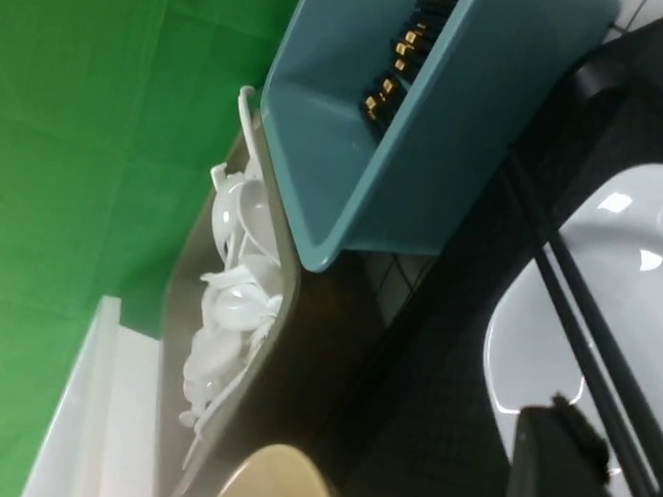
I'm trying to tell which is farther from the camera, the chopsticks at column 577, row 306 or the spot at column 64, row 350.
The spot at column 64, row 350
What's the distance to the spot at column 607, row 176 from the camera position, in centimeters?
34.1 cm
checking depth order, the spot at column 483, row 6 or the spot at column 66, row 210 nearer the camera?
The spot at column 483, row 6
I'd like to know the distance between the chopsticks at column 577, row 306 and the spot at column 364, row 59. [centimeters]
38.9 cm
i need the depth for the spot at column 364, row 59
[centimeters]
62.2 cm
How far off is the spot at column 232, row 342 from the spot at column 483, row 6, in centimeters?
31.3 cm
